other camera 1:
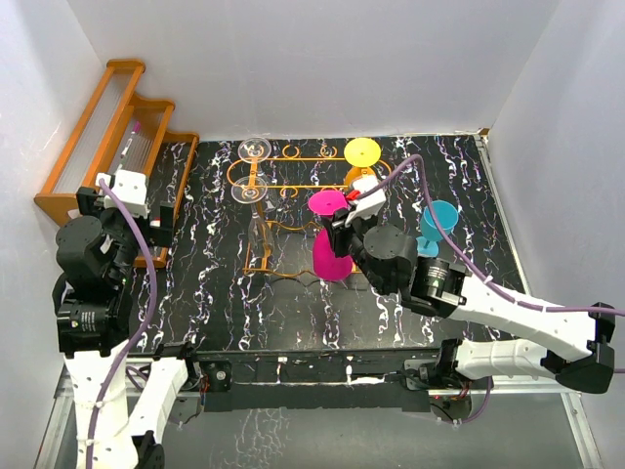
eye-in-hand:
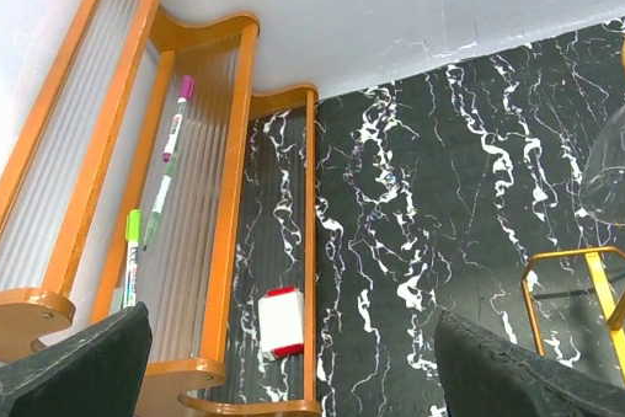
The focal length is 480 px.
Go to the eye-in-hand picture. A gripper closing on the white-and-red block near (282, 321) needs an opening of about 53 millimetres.
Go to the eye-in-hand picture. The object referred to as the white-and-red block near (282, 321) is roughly 80 millimetres long.
